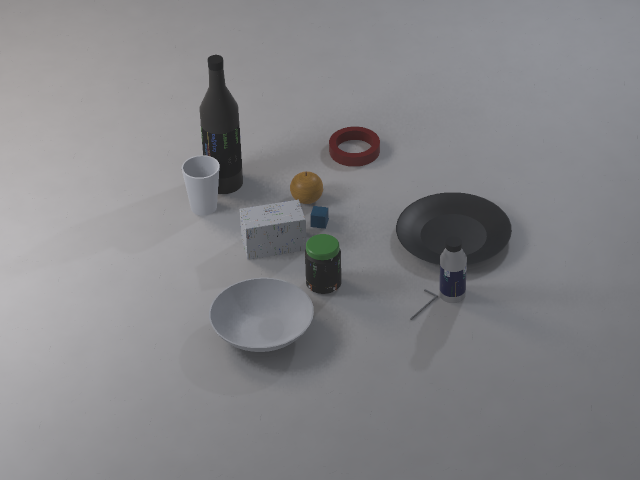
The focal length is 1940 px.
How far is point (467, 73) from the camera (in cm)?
417.3
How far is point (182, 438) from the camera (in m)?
3.36
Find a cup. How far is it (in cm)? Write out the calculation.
Position in the image: (201, 183)
Edge pixels: (201, 155), (201, 214)
Apparent size = 214 - 155 = 59 px
Actual size ≈ 11.6 cm
Distance from the camera = focal length · actual size / apparent size = 1940 · 11.6 / 59 = 381.4 cm
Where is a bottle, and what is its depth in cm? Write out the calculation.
Position in the image: (221, 128)
Edge pixels: (201, 125), (238, 123)
Apparent size = √((238 - 201)² + (125 - 123)²) = 37 px
Actual size ≈ 7.2 cm
Distance from the camera = focal length · actual size / apparent size = 1940 · 7.2 / 37 = 377.5 cm
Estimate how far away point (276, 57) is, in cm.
423.7
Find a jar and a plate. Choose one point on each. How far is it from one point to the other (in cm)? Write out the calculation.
Jar: at (323, 264), depth ≈ 358.3 cm
Plate: at (450, 219), depth ≈ 379.1 cm
Offset in the image plane ≈ 26.3 cm
Depth offset = 379.1 - 358.3 = 20.8 cm
Straight-line distance = √(offset in the image plane² + depth offset²) = √(26.3² + 20.8²) = 33.5 cm
